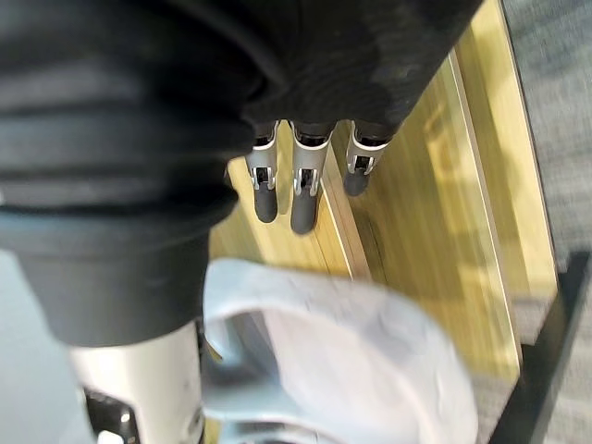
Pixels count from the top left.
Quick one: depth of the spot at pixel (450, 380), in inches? 5 inches
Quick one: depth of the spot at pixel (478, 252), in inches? 10 inches
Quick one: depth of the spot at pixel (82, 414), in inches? 10 inches
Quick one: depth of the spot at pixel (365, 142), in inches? 5 inches
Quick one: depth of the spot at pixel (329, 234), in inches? 6 inches
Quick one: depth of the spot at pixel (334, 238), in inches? 6 inches
